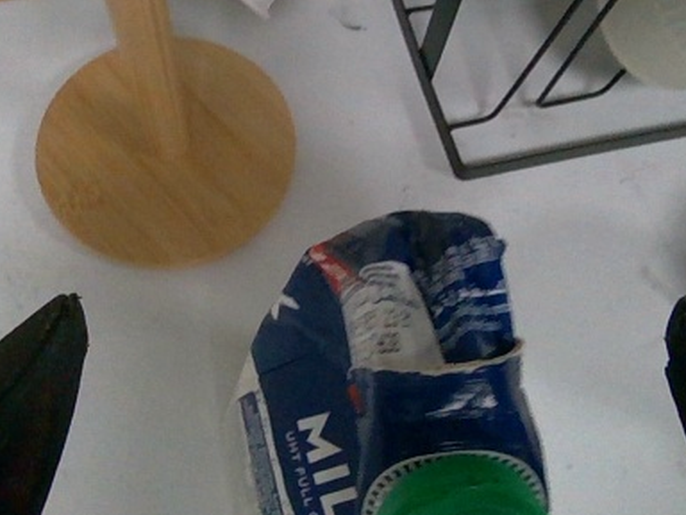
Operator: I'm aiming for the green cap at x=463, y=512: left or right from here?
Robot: Right.
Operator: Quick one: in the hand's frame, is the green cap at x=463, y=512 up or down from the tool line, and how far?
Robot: 29 millimeters down.
